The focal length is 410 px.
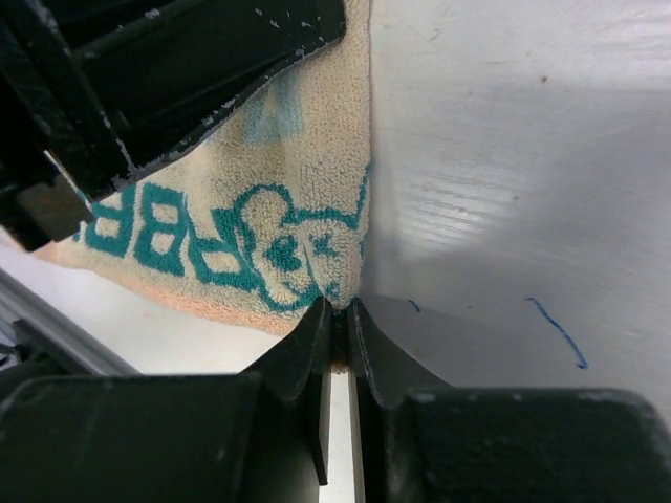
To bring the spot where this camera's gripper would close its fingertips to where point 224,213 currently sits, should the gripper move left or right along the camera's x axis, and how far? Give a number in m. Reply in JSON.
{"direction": "left", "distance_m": 0.047}

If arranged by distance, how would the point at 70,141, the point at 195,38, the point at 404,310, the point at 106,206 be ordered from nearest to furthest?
1. the point at 70,141
2. the point at 195,38
3. the point at 404,310
4. the point at 106,206

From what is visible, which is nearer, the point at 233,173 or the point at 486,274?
the point at 486,274

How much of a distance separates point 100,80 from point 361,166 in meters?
0.080

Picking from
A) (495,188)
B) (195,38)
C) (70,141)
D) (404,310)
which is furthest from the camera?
(404,310)

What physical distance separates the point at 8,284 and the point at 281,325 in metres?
0.422

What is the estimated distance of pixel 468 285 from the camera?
0.423 feet

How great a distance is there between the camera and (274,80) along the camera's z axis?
14.3 cm

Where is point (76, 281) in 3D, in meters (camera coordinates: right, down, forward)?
(-0.207, 0.018, 0.315)

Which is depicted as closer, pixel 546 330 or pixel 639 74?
pixel 639 74

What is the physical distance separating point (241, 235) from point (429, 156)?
0.266 feet

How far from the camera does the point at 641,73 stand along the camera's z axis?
9.1cm

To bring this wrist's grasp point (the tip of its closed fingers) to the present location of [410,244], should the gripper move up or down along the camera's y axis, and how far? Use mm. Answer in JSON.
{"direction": "up", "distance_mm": 22}

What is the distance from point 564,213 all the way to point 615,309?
28 mm

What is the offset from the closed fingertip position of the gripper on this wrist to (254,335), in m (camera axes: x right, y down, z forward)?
(-0.042, 0.020, 0.051)

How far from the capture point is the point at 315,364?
0.087 metres

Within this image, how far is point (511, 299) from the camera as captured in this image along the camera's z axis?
0.400ft

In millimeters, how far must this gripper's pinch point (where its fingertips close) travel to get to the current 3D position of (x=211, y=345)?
109

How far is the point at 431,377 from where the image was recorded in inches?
3.18

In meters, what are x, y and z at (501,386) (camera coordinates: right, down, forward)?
(0.050, 0.041, 0.131)

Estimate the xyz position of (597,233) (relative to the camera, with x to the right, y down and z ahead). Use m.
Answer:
(0.065, -0.006, 0.104)

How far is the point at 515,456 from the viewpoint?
1.19 inches

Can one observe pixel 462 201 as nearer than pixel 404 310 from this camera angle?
Yes

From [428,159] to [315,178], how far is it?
39 mm

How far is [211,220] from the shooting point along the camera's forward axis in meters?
0.172

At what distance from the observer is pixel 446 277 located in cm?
13.2

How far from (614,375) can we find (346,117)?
0.109 meters
